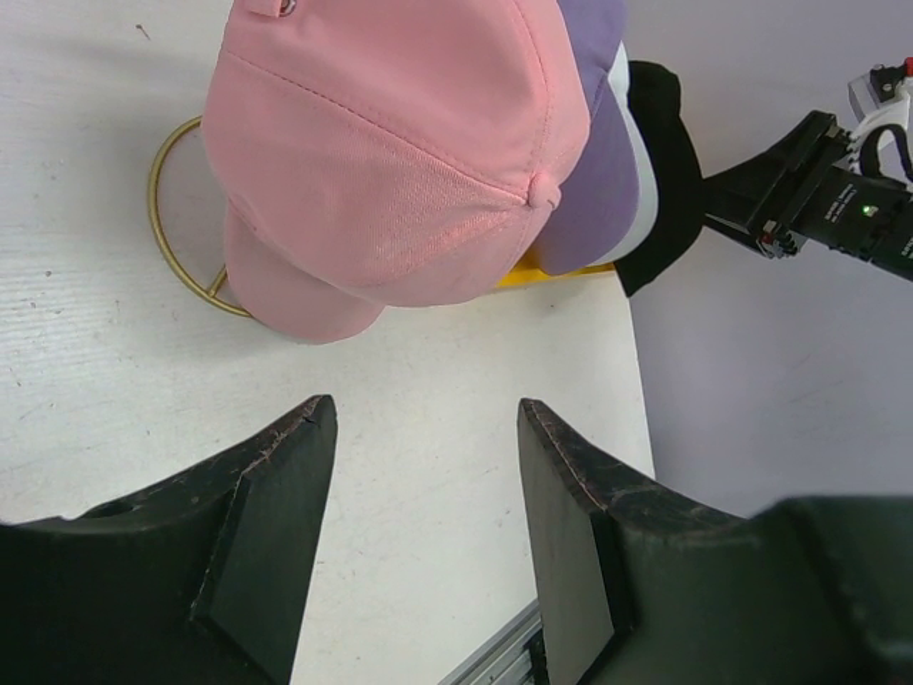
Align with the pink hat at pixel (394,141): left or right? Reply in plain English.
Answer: To bring the tool in line with the pink hat at pixel (394,141), nudge it left.
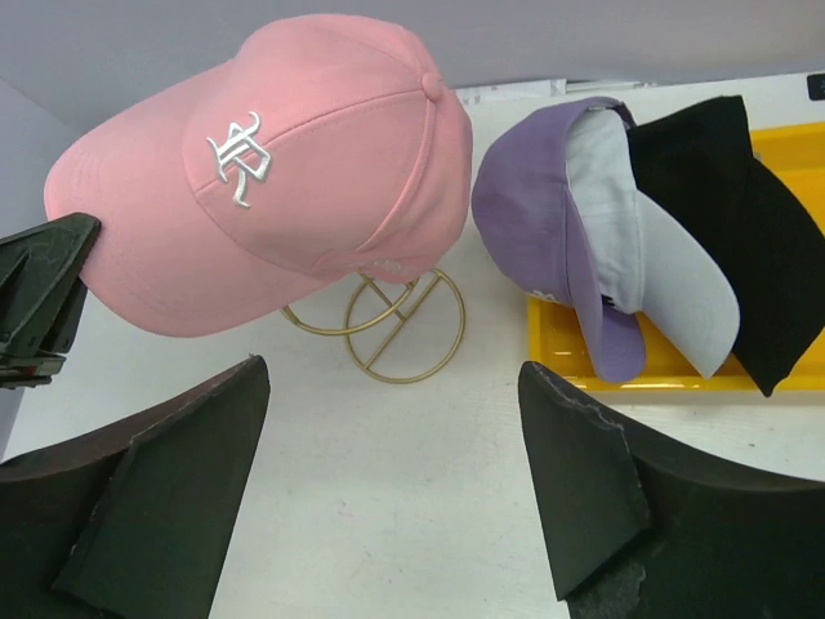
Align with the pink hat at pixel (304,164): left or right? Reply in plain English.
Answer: To bring the tool in line with the pink hat at pixel (304,164), nudge it left.
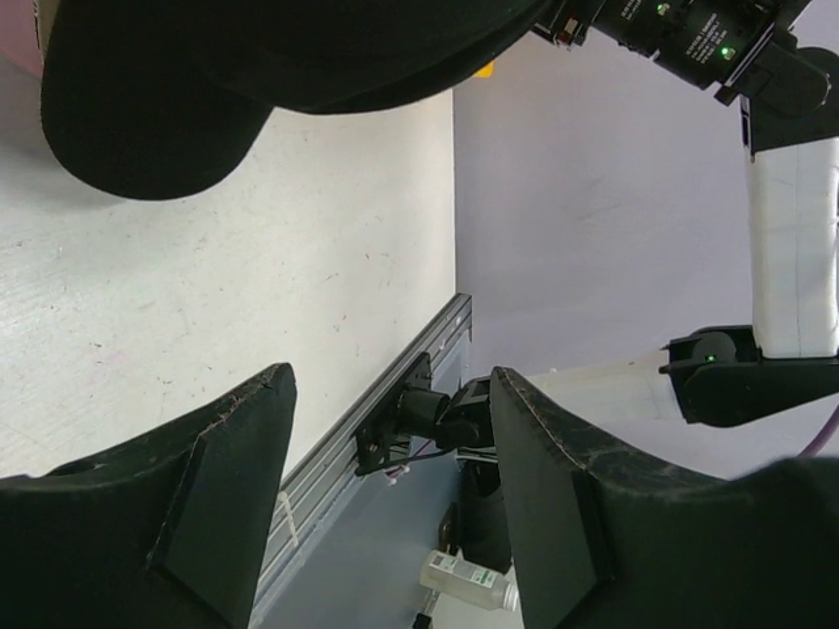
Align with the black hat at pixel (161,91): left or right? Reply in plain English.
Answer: To bring the tool in line with the black hat at pixel (161,91), nudge it left.
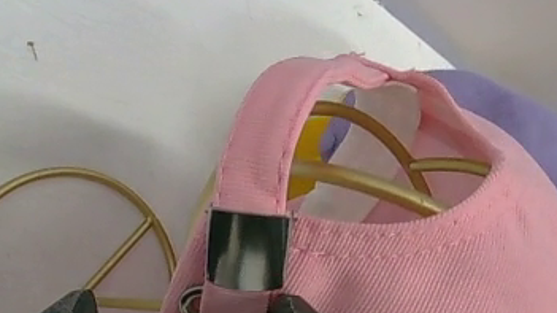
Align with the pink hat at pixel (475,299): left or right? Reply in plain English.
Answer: To bring the tool in line with the pink hat at pixel (475,299), nudge it right.
